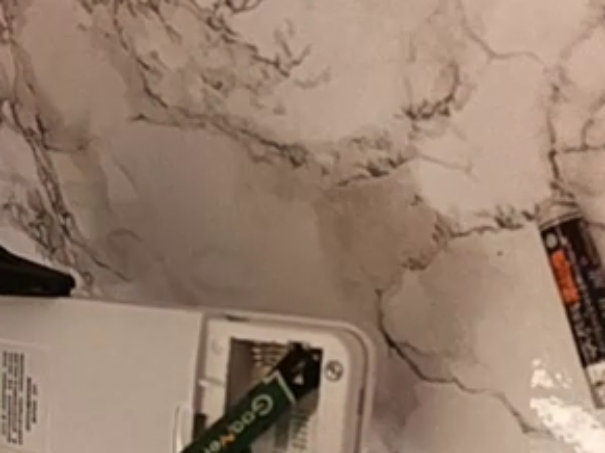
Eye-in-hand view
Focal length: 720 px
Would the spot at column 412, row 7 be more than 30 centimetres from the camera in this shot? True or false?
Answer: False
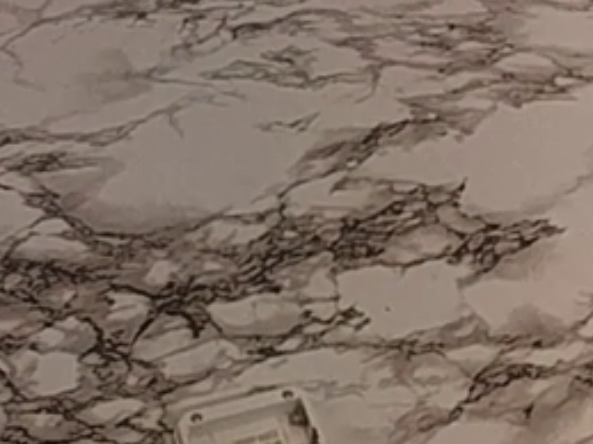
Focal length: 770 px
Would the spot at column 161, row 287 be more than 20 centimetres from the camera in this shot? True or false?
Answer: True
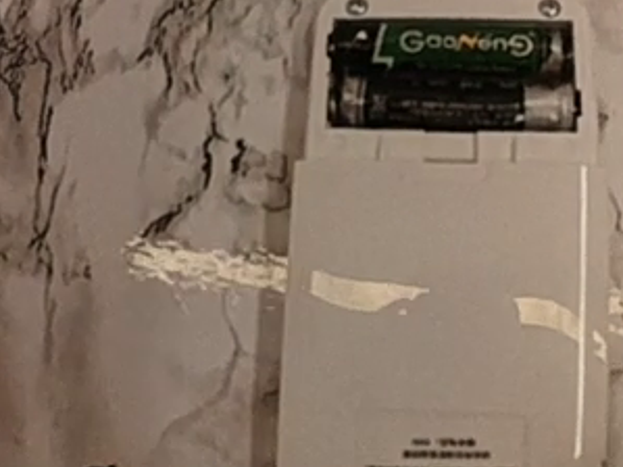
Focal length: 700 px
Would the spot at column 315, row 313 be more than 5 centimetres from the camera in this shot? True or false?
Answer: True
